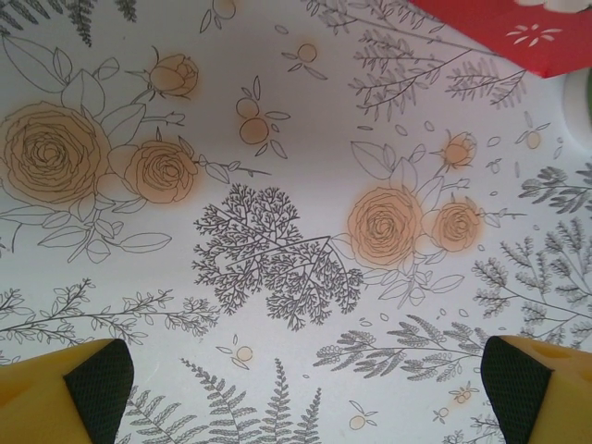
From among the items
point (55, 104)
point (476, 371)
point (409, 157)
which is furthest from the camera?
point (476, 371)

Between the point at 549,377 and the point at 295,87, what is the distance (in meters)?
0.138

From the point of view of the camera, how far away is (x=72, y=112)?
0.141 m

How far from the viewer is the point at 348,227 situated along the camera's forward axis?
0.175 meters

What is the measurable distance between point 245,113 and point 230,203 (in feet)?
0.131

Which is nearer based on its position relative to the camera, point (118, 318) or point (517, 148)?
point (118, 318)

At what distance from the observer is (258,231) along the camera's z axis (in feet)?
0.539

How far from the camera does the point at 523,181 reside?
19.7 cm

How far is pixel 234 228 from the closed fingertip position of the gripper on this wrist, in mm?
81

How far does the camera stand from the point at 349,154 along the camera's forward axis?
0.559 feet

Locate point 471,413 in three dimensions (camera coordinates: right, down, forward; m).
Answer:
(0.099, 0.110, 0.206)

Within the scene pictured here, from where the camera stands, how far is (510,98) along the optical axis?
189mm

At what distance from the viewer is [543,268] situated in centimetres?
20.7

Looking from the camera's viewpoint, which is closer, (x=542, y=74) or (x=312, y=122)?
(x=312, y=122)

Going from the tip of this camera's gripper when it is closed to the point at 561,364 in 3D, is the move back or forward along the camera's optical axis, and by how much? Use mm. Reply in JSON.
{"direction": "back", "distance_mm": 21}

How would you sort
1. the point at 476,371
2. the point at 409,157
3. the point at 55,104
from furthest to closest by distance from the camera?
the point at 476,371 → the point at 409,157 → the point at 55,104

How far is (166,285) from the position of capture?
157 mm

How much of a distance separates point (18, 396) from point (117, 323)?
9.1cm

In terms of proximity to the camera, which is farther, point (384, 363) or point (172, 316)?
point (384, 363)

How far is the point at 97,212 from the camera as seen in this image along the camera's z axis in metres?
0.147

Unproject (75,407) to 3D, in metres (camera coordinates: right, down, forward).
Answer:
(-0.046, 0.038, 0.074)

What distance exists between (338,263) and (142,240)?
0.089m

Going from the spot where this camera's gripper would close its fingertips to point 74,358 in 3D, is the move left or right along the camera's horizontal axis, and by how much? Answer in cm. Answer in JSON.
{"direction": "left", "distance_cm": 5.2}

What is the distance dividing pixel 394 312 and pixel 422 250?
0.035 m

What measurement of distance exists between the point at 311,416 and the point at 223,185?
0.123 m

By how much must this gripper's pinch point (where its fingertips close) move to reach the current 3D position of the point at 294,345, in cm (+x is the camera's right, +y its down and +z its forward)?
(-0.4, 2.5, 8.1)

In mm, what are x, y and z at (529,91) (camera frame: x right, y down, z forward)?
(123, -70, 191)
